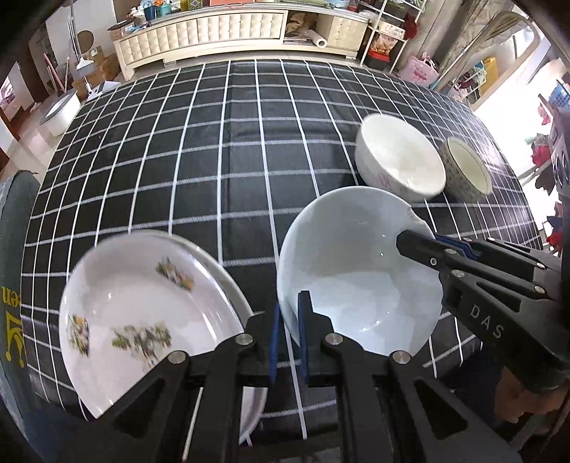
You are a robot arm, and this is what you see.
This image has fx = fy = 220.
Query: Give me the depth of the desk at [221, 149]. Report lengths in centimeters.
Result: approximately 23.2 centimeters
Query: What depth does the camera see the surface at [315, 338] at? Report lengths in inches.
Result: approximately 3.2 inches
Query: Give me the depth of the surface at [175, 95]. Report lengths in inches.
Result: approximately 10.4 inches
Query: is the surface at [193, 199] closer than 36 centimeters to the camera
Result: yep
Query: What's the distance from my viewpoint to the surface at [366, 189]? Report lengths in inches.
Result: approximately 5.3 inches
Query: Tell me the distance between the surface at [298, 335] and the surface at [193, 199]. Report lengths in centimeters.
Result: approximately 16.9 centimeters
